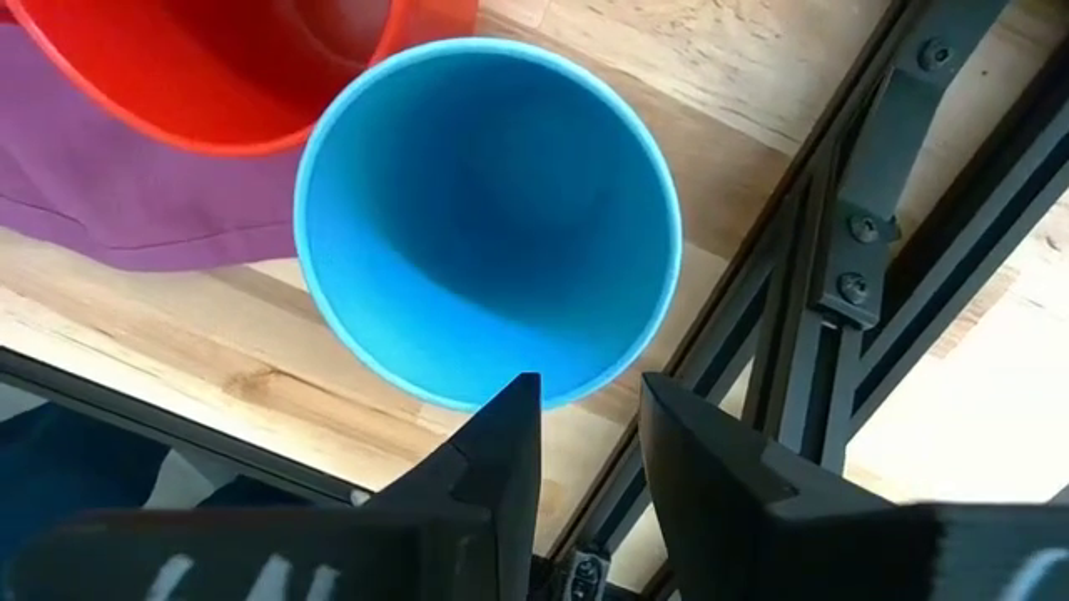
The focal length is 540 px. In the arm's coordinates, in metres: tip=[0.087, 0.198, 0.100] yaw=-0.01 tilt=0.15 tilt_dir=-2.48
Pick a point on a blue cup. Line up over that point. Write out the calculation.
Blue cup: at (485, 217)
Spot straight below the gripper: (597, 389)
Gap right in the picture: about -0.044 m
Gap up in the picture: about 0.005 m
Picture right, in the arm's axes = (cos(yaw), sin(yaw)) = (cos(-0.01), sin(-0.01)) = (1.000, -0.010)
Picture up, in the arm's axes = (-sin(yaw), cos(yaw)) = (0.010, 1.000)
Move = gap right * picture right + gap up * picture up = -0.044 * (1.000, -0.010) + 0.005 * (0.010, 1.000) = (-0.044, 0.005) m
Goal = tip + move = (0.087, 0.198) + (-0.044, 0.005) = (0.043, 0.203) m
Length of the move = sqrt((-0.044)^2 + 0.005^2) = 0.044 m
Lined up before the move (within 0.02 m)? 0.044 >= 0.02, so no
